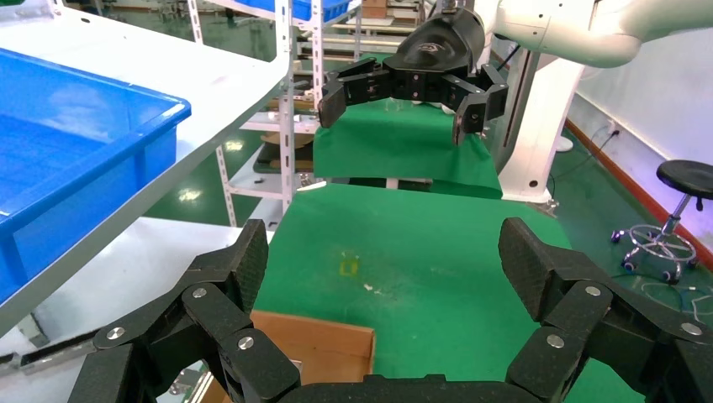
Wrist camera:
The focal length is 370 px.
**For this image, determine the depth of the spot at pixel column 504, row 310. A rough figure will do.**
24 inches

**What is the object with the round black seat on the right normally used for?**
Sitting on.

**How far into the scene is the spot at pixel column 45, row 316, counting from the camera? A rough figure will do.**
26 inches

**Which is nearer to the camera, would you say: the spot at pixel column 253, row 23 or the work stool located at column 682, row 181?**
the work stool located at column 682, row 181

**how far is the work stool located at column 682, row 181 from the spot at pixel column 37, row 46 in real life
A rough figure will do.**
99 inches

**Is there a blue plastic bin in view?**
Yes, there is a blue plastic bin on the left.

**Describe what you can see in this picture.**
Your open black gripper is over a green work surface, with a blue bin on a white shelf to the left, a cardboard box below, another robot arm with a black gripper ahead, and a stool with wheels on the right.

